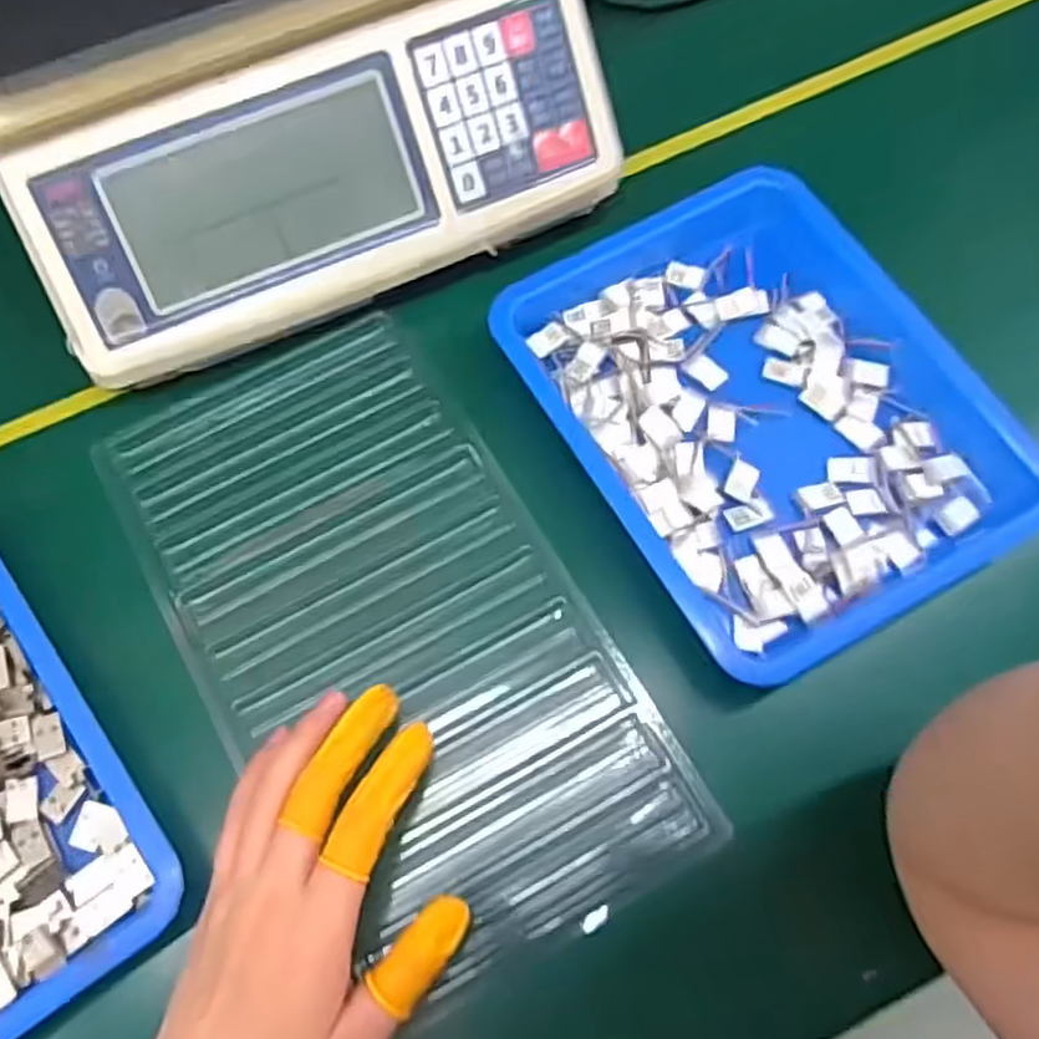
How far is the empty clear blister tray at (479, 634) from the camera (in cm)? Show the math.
Edges: (217, 380), (583, 935)
Physical size: about 29.8 cm
Size in pixels = sqrt((583 - 217)^2 + (935 - 380)^2) = 665 px
Focal length: about 840 px
Depth = focal length * physical size / size in pixels = 840 * 29.8 / 665 = 37.6 cm
